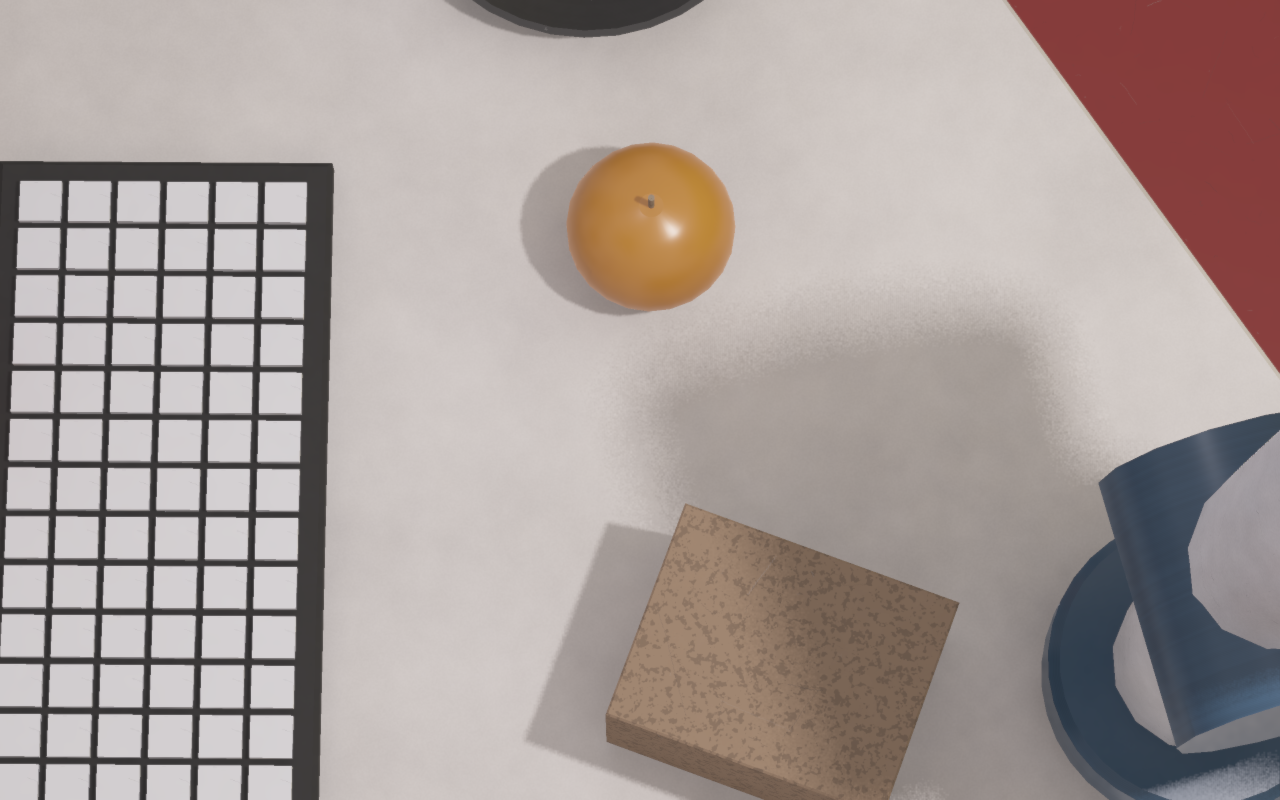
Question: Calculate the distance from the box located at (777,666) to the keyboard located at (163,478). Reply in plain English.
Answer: ~25 centimetres

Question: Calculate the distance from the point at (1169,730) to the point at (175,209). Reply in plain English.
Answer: ~43 centimetres

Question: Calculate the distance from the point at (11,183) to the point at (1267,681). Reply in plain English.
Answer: ~55 centimetres

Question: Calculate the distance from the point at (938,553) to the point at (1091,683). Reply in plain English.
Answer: ~9 centimetres

